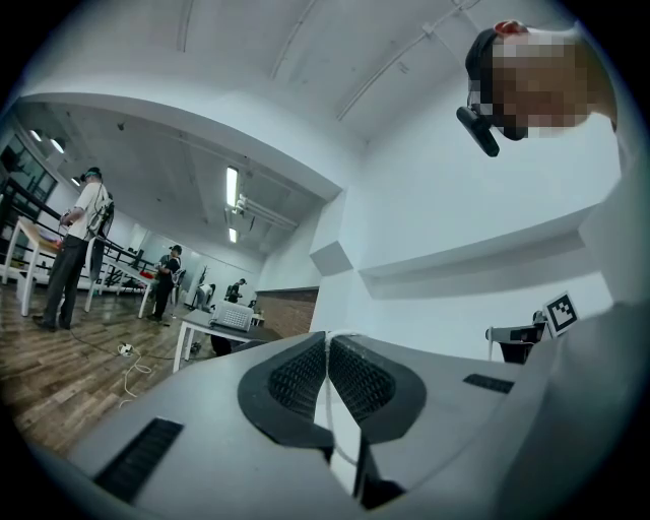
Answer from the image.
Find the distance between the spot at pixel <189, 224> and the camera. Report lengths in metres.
about 4.492 metres
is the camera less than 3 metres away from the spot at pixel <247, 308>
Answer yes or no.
yes
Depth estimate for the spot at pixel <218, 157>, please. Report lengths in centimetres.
about 263.5 centimetres
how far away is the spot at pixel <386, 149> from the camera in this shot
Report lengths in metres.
about 1.261 metres
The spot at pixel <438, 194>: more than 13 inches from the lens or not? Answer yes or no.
yes
